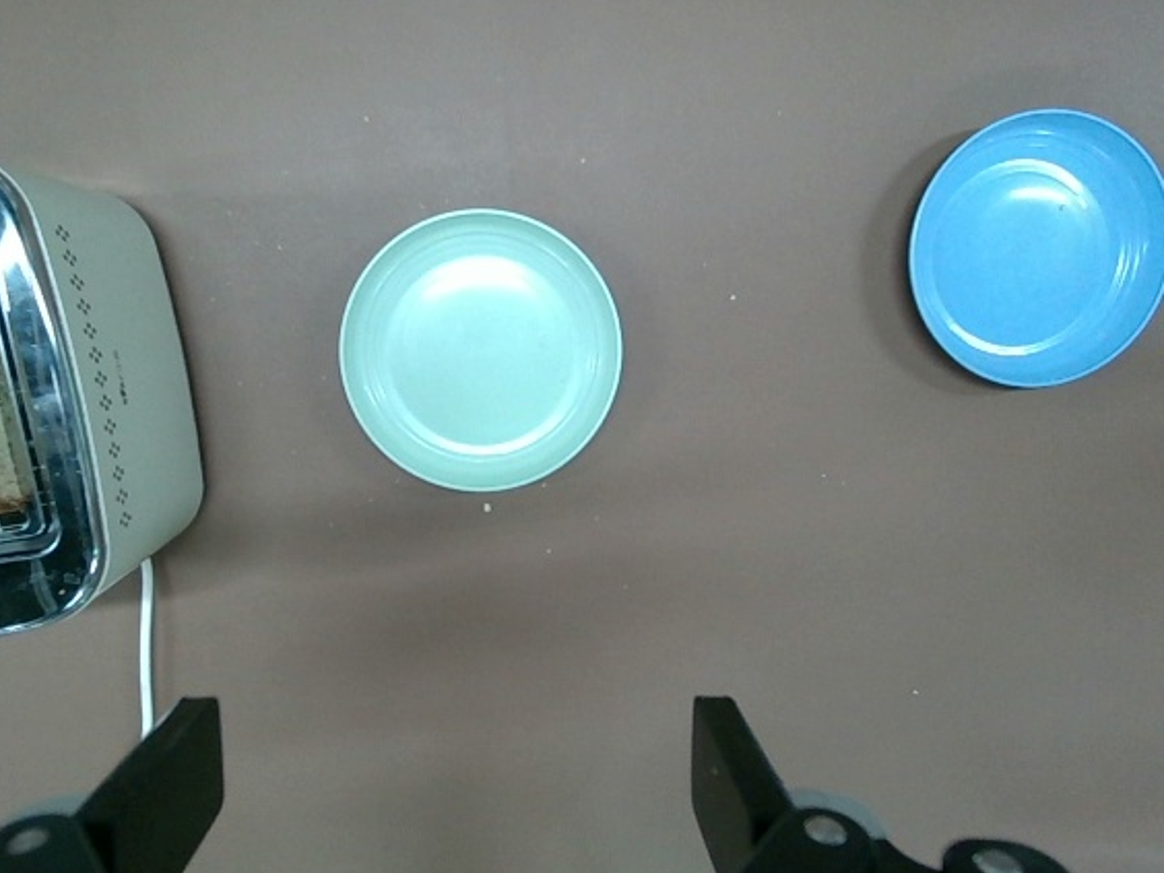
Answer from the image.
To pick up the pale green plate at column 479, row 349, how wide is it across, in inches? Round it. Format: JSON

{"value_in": 8}

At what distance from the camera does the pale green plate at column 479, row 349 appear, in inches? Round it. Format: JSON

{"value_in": 23}

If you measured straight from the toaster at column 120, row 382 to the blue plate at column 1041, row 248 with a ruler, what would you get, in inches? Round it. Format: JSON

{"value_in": 25}

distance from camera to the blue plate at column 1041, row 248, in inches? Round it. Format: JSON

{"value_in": 23}

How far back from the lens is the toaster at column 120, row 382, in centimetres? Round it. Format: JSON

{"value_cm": 46}

